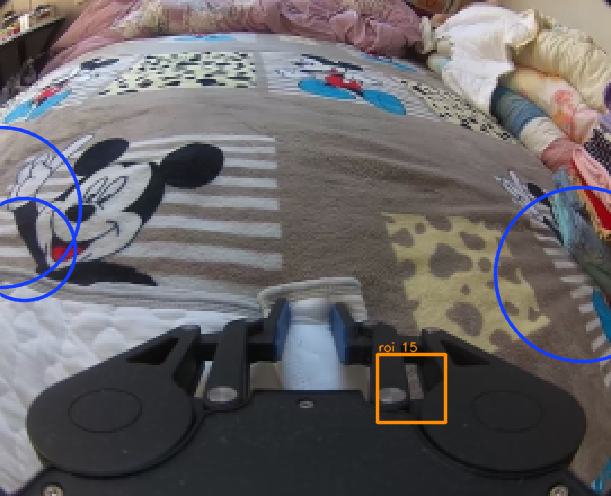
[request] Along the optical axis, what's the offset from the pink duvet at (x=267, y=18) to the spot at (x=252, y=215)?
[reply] Roughly -58.9 centimeters
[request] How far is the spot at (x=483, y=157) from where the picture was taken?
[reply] Roughly 36.9 centimeters
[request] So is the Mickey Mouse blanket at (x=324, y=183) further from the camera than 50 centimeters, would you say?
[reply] No
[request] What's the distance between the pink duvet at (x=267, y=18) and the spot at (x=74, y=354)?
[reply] Roughly 110.4 centimeters
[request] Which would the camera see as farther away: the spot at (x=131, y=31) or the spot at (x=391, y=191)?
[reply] The spot at (x=131, y=31)
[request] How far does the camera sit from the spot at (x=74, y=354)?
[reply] Roughly 9.1 centimeters
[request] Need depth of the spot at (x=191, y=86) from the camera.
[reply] Roughly 34.7 centimeters
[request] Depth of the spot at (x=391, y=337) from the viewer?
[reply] Roughly 8.7 centimeters
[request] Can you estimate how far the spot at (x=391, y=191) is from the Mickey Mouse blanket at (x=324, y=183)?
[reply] Roughly 6.3 centimeters
